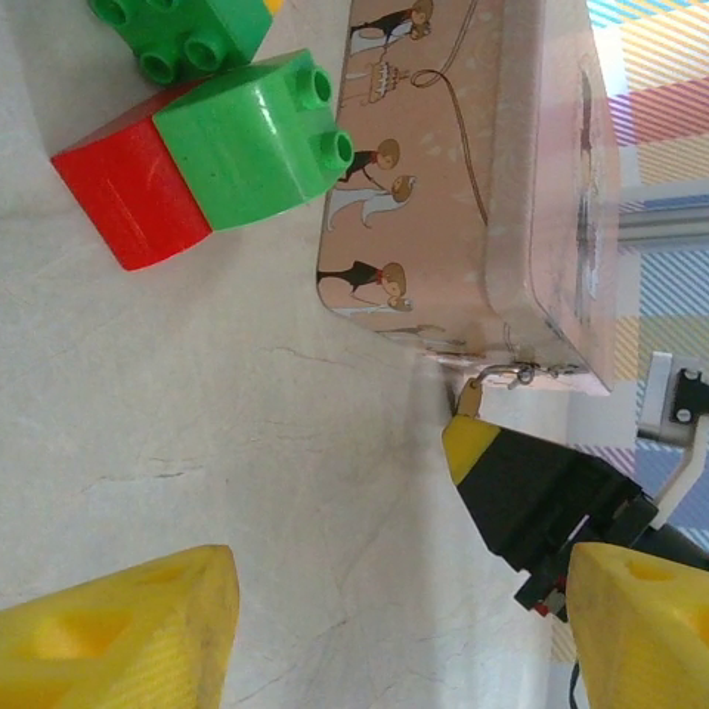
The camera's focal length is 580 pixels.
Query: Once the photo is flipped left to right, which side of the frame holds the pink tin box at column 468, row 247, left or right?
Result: left
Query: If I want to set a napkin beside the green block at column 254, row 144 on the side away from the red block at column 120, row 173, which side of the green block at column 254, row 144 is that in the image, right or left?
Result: right
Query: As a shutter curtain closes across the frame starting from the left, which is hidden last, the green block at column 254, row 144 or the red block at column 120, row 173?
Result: the green block
